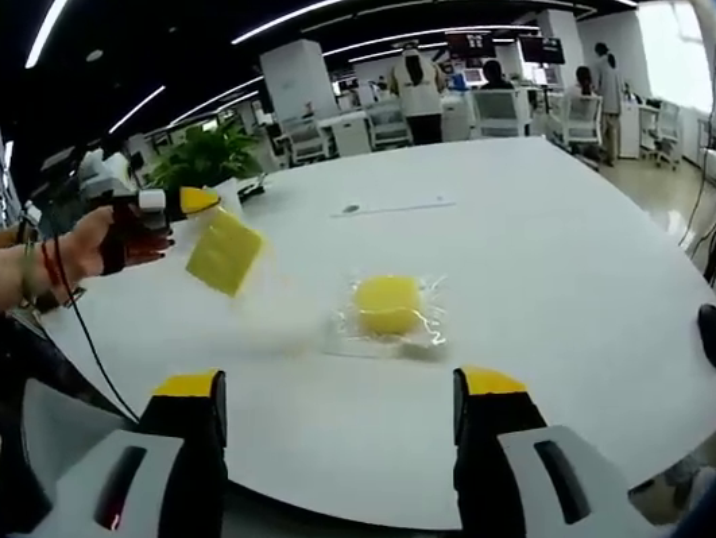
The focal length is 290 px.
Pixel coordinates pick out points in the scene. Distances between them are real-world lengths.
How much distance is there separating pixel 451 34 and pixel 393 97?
1.128 m

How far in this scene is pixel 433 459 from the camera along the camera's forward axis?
0.202m

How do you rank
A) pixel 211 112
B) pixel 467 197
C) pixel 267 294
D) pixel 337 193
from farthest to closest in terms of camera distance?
pixel 211 112, pixel 337 193, pixel 467 197, pixel 267 294

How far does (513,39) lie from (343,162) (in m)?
6.693

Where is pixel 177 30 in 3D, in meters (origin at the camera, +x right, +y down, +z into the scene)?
(-2.332, -3.117, 2.144)

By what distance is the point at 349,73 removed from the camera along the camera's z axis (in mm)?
5349

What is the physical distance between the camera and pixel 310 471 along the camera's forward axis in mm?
212

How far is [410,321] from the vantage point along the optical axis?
12.86 inches

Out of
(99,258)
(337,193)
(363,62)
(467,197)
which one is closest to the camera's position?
(99,258)

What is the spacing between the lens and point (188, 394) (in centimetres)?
8.0

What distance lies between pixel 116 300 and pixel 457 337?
2.764 feet

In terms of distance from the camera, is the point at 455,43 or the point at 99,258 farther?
the point at 455,43

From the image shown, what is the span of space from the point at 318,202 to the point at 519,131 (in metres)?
2.330

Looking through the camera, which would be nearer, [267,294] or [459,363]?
[459,363]

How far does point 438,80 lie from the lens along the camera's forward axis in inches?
90.39

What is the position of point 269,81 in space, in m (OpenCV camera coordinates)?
(-1.784, -3.845, 4.718)

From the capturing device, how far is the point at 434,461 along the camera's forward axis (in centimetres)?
19.9

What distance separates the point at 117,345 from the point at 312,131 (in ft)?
10.923

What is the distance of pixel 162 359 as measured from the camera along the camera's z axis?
37.0cm

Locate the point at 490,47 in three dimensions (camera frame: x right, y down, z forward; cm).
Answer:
(164.1, -255.2, 233.2)

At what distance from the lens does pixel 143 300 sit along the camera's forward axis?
54.8 centimetres

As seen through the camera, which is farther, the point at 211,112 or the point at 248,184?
the point at 211,112

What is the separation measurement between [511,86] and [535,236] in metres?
2.594
